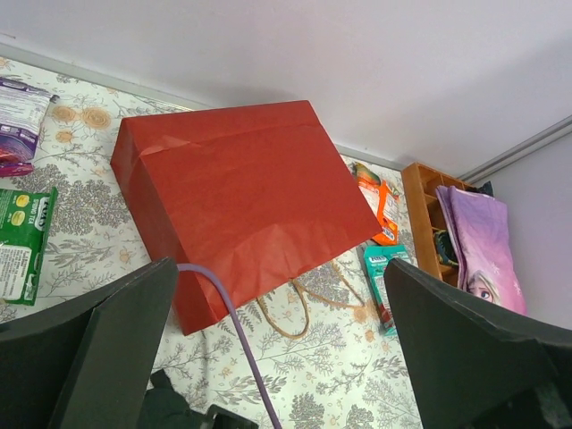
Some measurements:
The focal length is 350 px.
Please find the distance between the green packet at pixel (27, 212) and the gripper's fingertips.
392 mm
